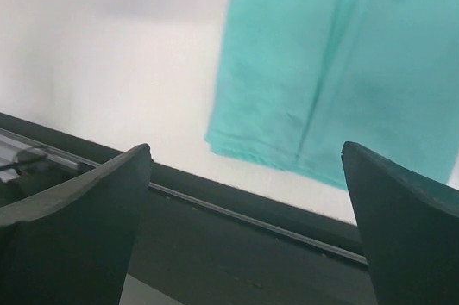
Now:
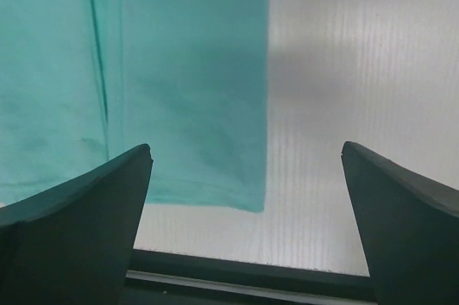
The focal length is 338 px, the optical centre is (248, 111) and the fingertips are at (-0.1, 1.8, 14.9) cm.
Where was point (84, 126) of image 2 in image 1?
[293, 105]
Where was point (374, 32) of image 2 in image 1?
out of view
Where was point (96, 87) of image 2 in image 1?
[316, 78]
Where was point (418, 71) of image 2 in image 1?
out of view
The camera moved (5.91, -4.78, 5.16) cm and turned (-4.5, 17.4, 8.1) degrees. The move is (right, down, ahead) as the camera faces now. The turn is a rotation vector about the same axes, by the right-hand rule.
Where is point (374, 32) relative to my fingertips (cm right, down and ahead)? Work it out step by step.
Match in image 1: out of view, so can't triangulate
Depth by eye ≈ 21.6 cm
Right of the camera = (x − centre x) × depth ÷ focal length = (374 − 248) × 21.6 ÷ 338 = 8.1 cm
Down from the camera = (y − centre y) × depth ÷ focal length = (32 − 111) × 21.6 ÷ 338 = -5.0 cm
Offset = (right, down, depth) − fingertips = (8.1, -5.0, 21.6) − (-0.1, 1.8, 14.9) = (8.2, -6.8, 6.7) cm
Between the fingers? no
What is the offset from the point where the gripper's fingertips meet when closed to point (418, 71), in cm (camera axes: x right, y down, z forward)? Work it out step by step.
Match in image 1: out of view, so can't triangulate
Depth by eye ≈ 21.8 cm
Right of the camera = (x − centre x) × depth ÷ focal length = (418 − 248) × 21.8 ÷ 338 = 11.0 cm
Down from the camera = (y − centre y) × depth ÷ focal length = (71 − 111) × 21.8 ÷ 338 = -2.6 cm
Offset = (right, down, depth) − fingertips = (11.0, -2.6, 21.8) − (-0.1, 1.8, 14.9) = (11.1, -4.4, 6.9) cm
Between the fingers? no
